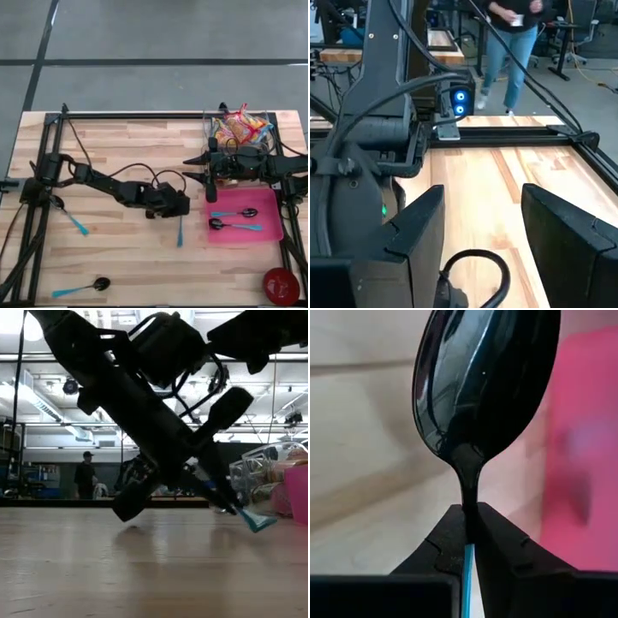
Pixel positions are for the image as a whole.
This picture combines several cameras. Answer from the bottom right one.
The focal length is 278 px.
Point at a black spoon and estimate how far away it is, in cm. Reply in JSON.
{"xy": [484, 387], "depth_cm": 9.1}
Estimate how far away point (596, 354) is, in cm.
13.5
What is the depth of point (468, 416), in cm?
9.3
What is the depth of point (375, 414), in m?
0.085
